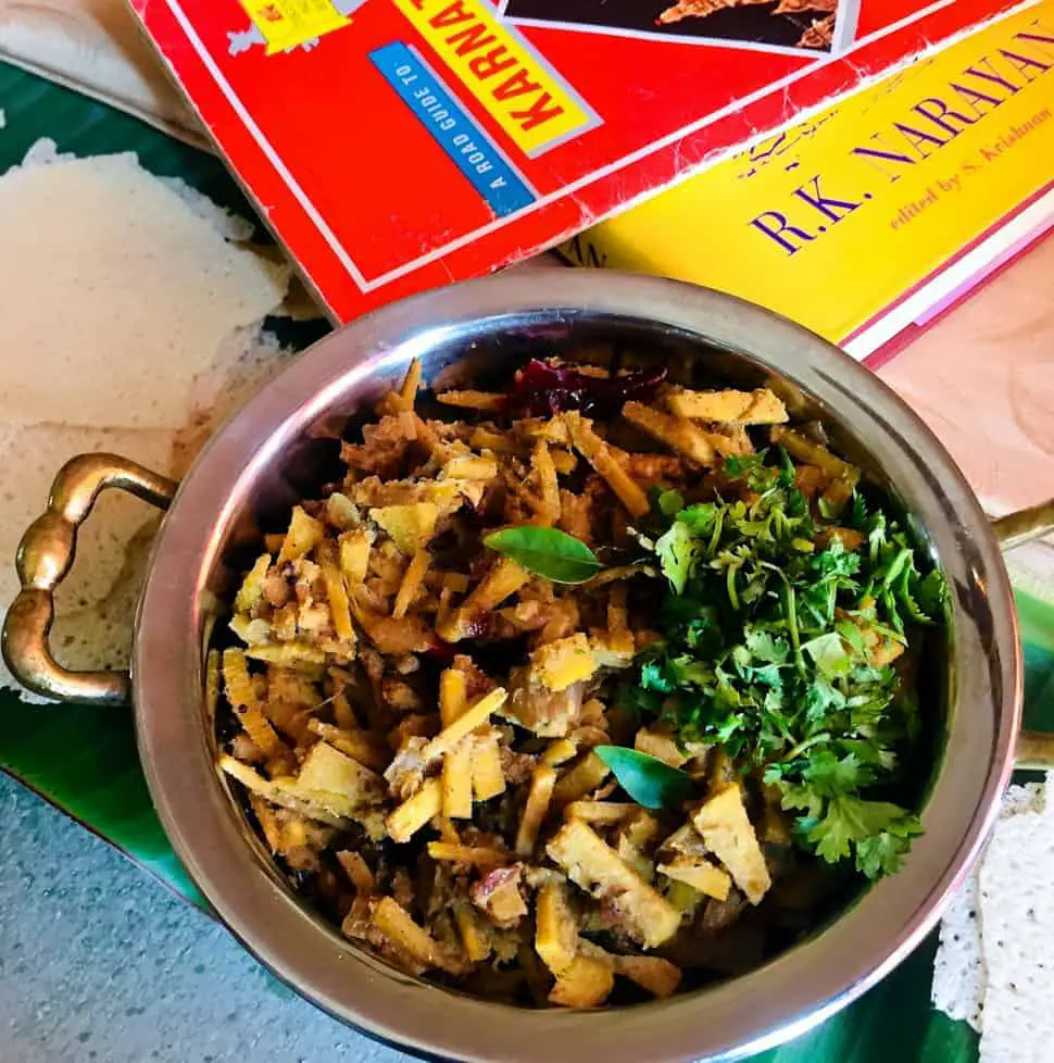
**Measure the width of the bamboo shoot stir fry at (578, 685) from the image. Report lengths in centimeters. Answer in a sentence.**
My estimate is 16.7 centimeters.

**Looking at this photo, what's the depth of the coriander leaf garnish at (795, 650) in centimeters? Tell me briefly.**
37.5 centimeters.

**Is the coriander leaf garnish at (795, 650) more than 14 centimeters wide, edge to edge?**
No

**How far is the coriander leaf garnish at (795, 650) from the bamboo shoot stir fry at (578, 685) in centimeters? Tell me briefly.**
Around 5.1 centimeters, point to point.

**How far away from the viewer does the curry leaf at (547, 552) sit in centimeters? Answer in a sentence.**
It's 39.5 centimeters away.

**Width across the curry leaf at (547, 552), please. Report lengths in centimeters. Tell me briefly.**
About 1.1 centimeters.

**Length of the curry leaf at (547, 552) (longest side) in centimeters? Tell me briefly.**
Roughly 2.7 centimeters at its longest.

